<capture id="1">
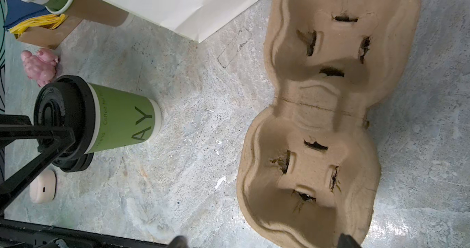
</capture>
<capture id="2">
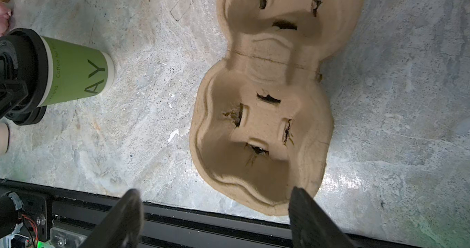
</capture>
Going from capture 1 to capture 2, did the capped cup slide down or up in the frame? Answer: up
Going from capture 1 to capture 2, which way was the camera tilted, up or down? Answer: down
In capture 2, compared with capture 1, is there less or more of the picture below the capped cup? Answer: more
